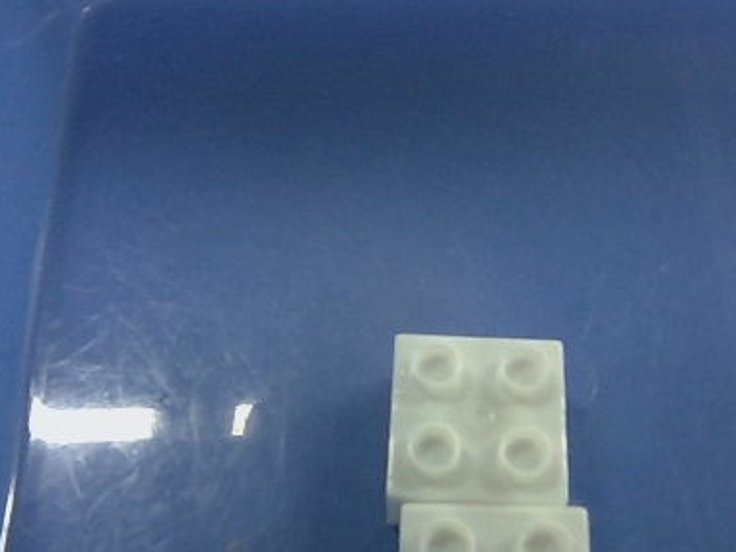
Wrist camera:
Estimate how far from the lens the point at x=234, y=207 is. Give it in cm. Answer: 21.0 cm
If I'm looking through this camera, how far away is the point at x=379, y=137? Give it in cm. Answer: 21.9 cm
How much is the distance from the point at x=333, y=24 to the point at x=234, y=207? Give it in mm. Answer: 60 mm
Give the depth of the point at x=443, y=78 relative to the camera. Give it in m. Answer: 0.228 m
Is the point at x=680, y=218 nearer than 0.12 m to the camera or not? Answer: No
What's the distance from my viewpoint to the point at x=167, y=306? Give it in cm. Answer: 19.7 cm
